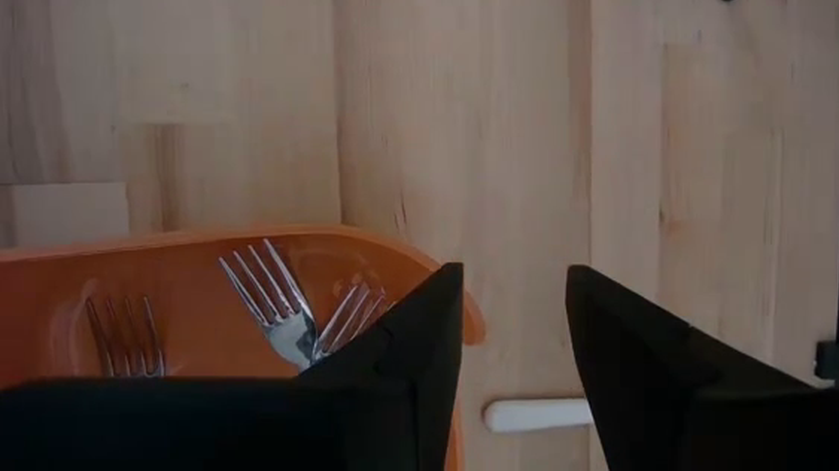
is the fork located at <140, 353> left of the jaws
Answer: yep
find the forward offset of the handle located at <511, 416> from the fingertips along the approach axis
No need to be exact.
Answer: Around 12 centimeters to go.
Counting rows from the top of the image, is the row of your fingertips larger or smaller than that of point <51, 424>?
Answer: The row number is smaller for the fingertips.
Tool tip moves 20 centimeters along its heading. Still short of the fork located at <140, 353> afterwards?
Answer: nope
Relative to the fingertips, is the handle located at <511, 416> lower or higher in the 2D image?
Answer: In the 2D image, the handle located at <511, 416> appears lower than the fingertips.
